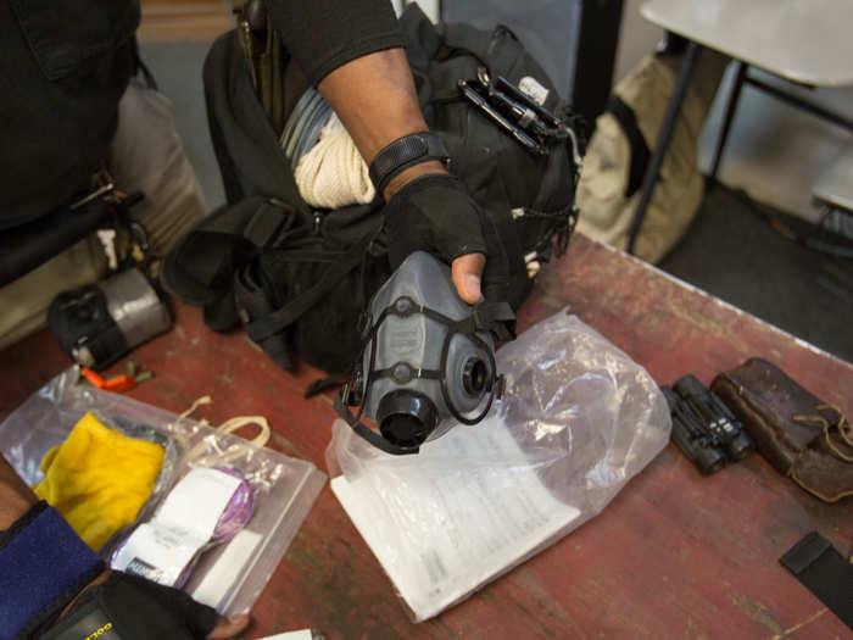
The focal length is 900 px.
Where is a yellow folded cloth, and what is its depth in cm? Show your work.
Location: (99, 479)
Edge pixels: (62, 515), (144, 440)
Apparent size = sqrt((144 - 62)**2 + (515 - 440)**2) = 111 px
Actual size ~ 11.0 cm
Depth = focal length * actual size / apparent size = 900 * 11.0 / 111 = 89.2 cm
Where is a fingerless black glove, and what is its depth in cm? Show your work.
Location: (445, 228)
Edge pixels: (395, 194), (507, 270)
Apparent size = sqrt((507 - 395)**2 + (270 - 194)**2) = 135 px
Actual size ~ 12.3 cm
Depth = focal length * actual size / apparent size = 900 * 12.3 / 135 = 82.0 cm
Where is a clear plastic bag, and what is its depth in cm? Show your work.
Location: (505, 467)
Edge pixels: (375, 552), (646, 372)
Apparent size = sqrt((646 - 375)**2 + (552 - 372)**2) = 325 px
Actual size ~ 31.8 cm
Depth = focal length * actual size / apparent size = 900 * 31.8 / 325 = 88.1 cm
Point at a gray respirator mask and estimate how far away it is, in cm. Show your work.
Location: (423, 359)
Edge pixels: (386, 451), (450, 273)
Apparent size = sqrt((450 - 386)**2 + (451 - 273)**2) = 189 px
Actual size ~ 16.0 cm
Depth = focal length * actual size / apparent size = 900 * 16.0 / 189 = 76.2 cm
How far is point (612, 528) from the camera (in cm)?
86.3
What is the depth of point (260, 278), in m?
0.965
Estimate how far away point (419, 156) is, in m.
0.849
